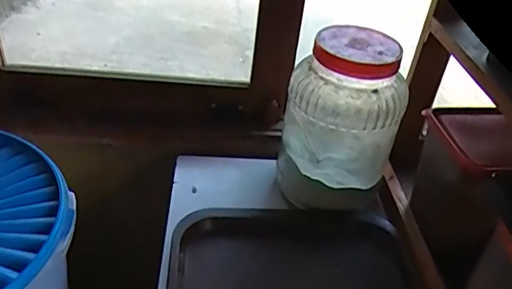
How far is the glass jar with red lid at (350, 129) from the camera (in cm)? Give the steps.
Edges: (358, 25), (331, 209)
Physical span ≈ 26.4 cm
Apparent span = sqrt((358 - 331)^2 + (209 - 25)^2) = 186 px
Focal length ≈ 470 px
Depth = focal length * physical span / apparent span = 470 * 26.4 / 186 = 66.7 cm
